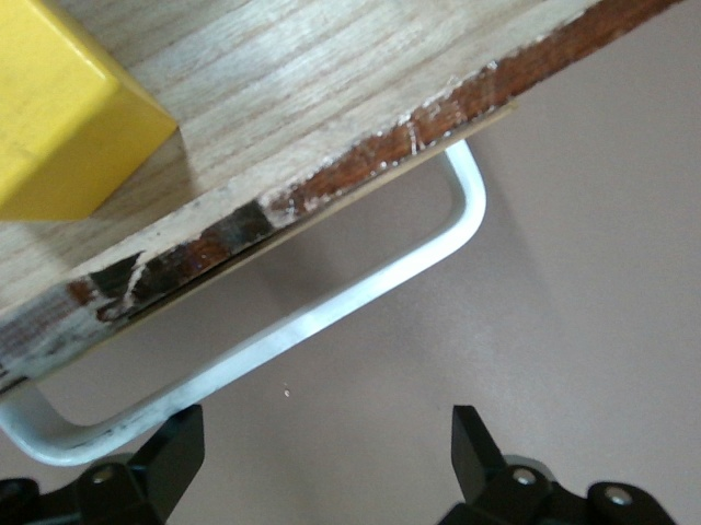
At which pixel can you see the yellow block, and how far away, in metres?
[60, 120], 0.098 metres

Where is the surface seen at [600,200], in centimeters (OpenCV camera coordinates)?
(17.3, -4.7, 29.5)

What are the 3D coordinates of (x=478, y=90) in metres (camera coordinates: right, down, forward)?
(0.028, -0.040, 0.095)

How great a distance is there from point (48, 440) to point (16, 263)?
0.209 feet

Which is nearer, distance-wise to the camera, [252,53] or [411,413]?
[252,53]

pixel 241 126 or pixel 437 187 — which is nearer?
pixel 241 126

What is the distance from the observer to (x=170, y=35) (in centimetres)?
14.8

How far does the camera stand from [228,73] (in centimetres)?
15.0

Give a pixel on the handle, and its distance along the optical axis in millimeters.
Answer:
(295, 328), 138 millimeters

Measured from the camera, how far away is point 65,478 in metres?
0.280

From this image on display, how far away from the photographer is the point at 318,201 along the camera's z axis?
3.74 inches

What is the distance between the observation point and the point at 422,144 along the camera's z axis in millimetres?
95

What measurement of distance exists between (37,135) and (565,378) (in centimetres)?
32.7

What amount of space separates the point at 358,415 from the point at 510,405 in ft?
0.361

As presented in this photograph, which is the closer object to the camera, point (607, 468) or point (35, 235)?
point (35, 235)

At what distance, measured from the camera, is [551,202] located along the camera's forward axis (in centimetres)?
29.2

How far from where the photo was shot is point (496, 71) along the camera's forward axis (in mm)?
94

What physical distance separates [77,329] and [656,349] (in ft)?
1.182

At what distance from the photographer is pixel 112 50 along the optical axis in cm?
14.6
